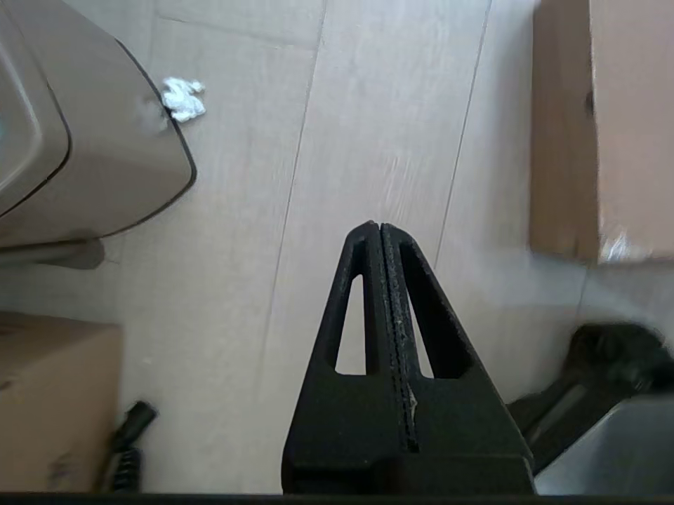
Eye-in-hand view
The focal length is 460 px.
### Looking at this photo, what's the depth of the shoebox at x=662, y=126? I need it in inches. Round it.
about 18in

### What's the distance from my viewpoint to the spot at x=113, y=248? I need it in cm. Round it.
about 67cm

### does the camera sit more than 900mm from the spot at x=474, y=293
nope

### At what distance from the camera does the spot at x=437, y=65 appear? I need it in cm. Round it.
about 64cm

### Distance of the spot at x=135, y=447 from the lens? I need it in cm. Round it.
about 69cm

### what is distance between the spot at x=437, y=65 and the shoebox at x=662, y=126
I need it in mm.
about 291mm

